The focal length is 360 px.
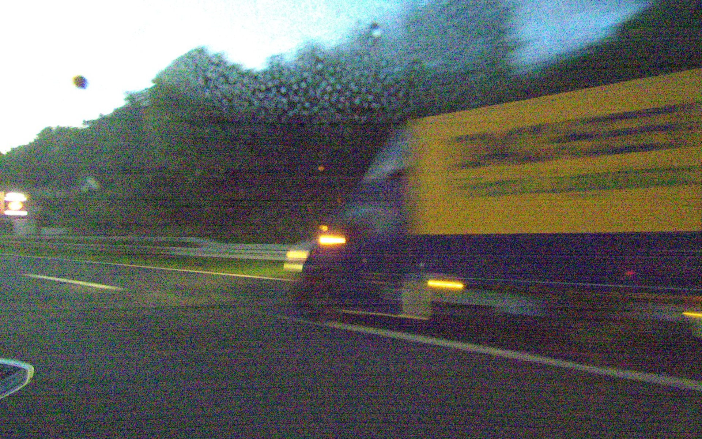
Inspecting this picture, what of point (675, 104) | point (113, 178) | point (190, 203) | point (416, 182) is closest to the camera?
point (675, 104)

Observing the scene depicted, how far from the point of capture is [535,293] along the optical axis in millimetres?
4601

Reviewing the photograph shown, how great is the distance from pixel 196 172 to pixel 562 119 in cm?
2413

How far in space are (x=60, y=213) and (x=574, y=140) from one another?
47652 millimetres

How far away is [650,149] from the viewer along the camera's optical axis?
3.67 metres

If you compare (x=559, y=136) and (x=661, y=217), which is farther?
(x=559, y=136)

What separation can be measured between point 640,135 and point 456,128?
1.91 m

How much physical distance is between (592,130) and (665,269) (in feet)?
5.03

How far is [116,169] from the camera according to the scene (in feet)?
104

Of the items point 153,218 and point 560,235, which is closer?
point 560,235

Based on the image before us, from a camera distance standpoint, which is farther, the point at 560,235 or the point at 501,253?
the point at 501,253

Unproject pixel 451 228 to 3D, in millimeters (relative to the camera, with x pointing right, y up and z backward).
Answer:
(1315, -27, -4710)

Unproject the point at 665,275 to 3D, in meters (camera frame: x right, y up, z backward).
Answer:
(3.13, -0.47, -3.58)

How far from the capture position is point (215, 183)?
22.3 m

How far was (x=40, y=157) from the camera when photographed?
1500 inches

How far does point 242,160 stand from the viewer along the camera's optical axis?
21.3m

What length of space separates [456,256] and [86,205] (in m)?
34.0

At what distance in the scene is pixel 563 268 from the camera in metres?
4.02

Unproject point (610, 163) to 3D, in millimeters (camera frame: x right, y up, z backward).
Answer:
(2781, 648, -3848)

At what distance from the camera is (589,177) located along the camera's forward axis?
12.9 ft

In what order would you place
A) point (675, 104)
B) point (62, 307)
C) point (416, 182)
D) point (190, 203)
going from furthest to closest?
point (190, 203), point (62, 307), point (416, 182), point (675, 104)

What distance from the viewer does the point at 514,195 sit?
14.1 feet

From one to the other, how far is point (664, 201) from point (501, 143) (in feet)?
5.55
